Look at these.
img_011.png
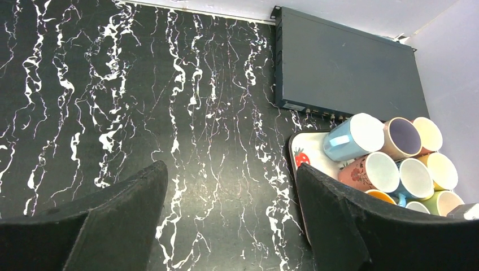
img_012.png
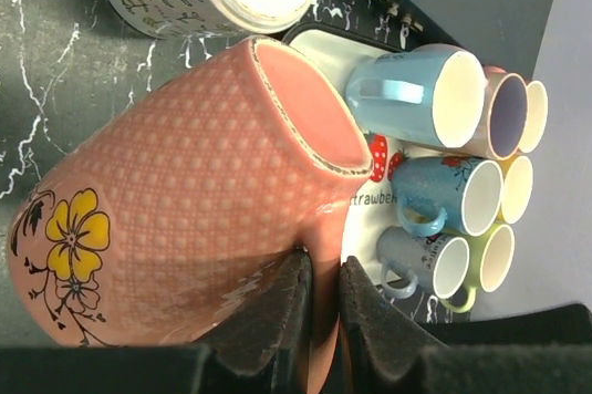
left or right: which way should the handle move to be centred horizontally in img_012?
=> Left.
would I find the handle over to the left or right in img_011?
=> Right.
